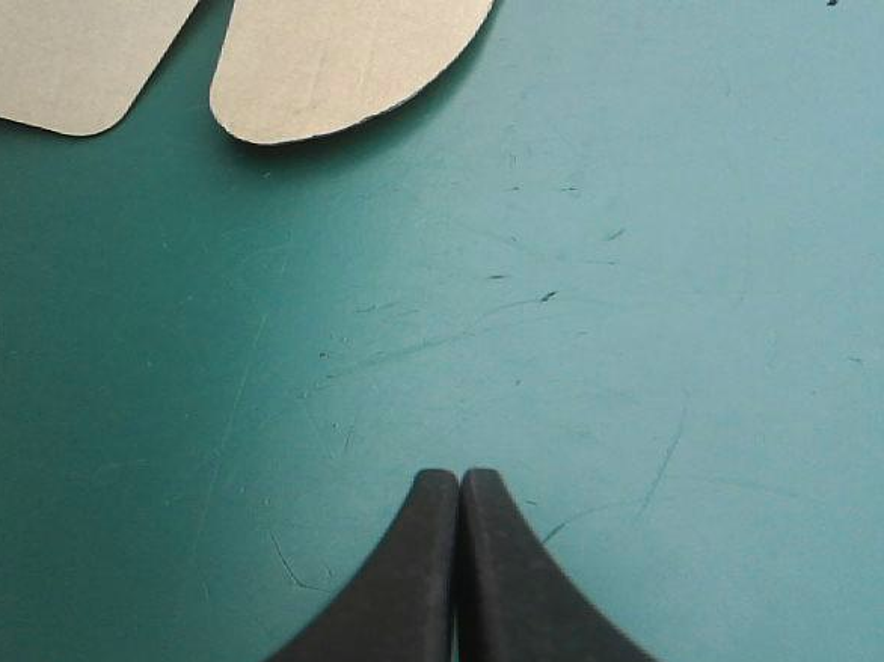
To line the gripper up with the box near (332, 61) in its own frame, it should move 4.4 cm left and 6.7 cm up.
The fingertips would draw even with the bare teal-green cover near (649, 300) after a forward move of 13.8 cm.
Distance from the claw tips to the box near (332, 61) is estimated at 20.2 cm.
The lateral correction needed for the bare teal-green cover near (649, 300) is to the right.
